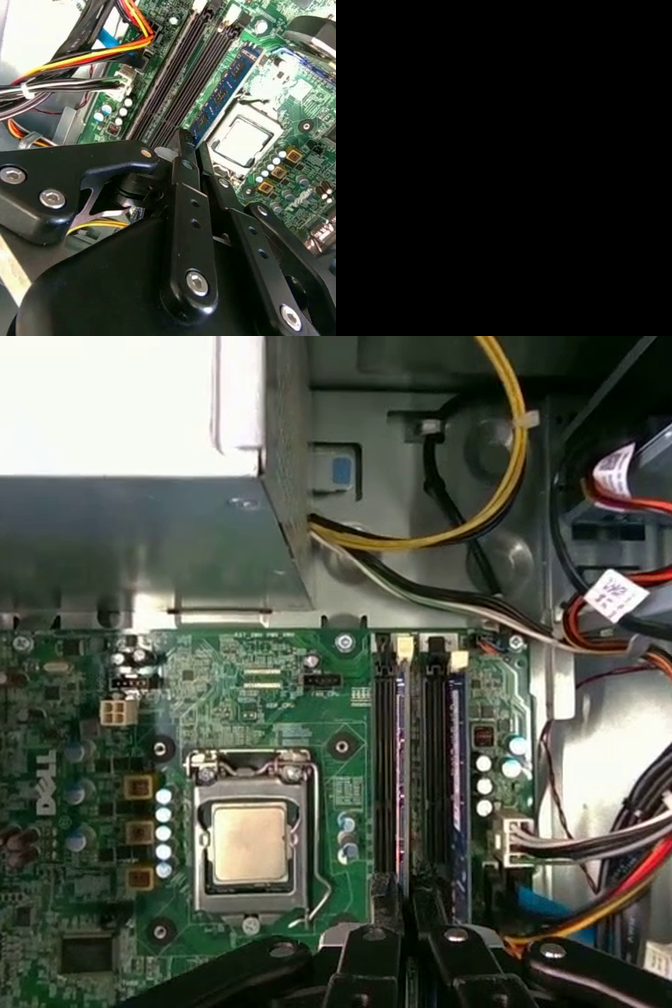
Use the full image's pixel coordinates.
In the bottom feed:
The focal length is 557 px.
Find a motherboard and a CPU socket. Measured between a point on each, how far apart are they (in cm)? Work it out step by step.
Motherboard: at (248, 714), depth ≈ 23.0 cm
CPU socket: at (250, 838), depth ≈ 22.3 cm
Gap across the image ≈ 4.9 cm
Depth gap = 23.0 - 22.3 = 0.7 cm
Distance = √(gap across the image² + depth gap²) = √(4.9² + 0.7²) = 4.9 cm
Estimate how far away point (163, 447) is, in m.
0.091
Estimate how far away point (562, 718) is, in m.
0.249
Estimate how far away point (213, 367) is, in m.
0.091
